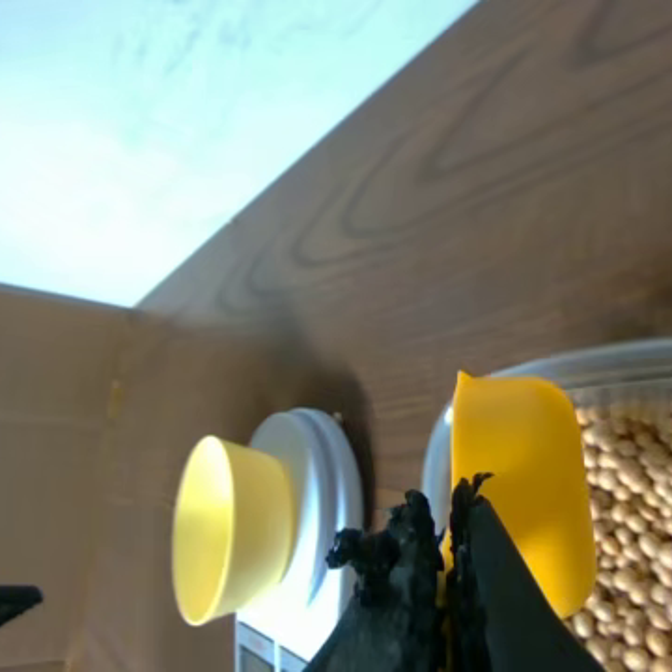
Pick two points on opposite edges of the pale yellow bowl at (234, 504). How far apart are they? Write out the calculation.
Actual span ~ 10.1 cm
Opposite edges: (233, 443), (233, 611)
Span in the image = 611 - 443 = 168 px
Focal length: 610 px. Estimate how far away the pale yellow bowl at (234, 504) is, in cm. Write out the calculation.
Distance from the camera = focal length * actual span / span in the image = 610 * 10.1 / 168 = 36.7 cm
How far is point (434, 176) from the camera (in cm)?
40.9
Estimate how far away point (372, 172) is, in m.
0.480
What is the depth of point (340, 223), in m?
0.506
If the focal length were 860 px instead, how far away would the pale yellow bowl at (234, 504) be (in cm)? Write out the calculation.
Distance from the camera = focal length * actual span / span in the image = 860 * 10.1 / 168 = 51.7 cm
